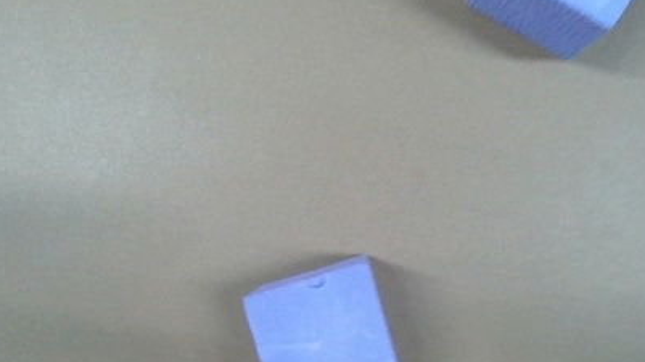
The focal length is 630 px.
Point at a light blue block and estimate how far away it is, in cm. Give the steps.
Pixel: (324, 341)
Opposite edges: (259, 356), (385, 321)
Apparent span = √((385 − 259)² + (356 − 321)²) = 131 px
Actual span ≈ 5.9 cm
Distance = focal length × actual span ÷ apparent span = 630 × 5.9 ÷ 131 = 28.4 cm
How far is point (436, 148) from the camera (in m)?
0.322
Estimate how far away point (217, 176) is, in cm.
33.9
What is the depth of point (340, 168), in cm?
33.0
